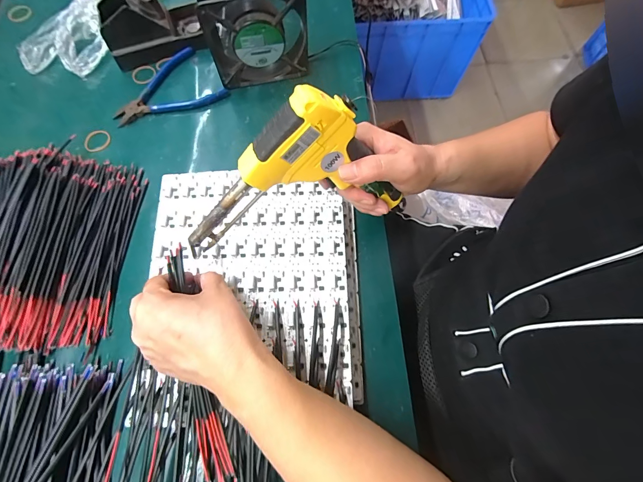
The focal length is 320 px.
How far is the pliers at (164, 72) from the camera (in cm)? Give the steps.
Opposite edges: (114, 117), (229, 93)
Actual size across the view ≈ 16.1 cm
Size in the image = √((229 − 114)² + (117 − 93)²) = 117 px
Distance from the camera = focal length × actual size / size in the image = 320 × 16.1 / 117 = 44.0 cm
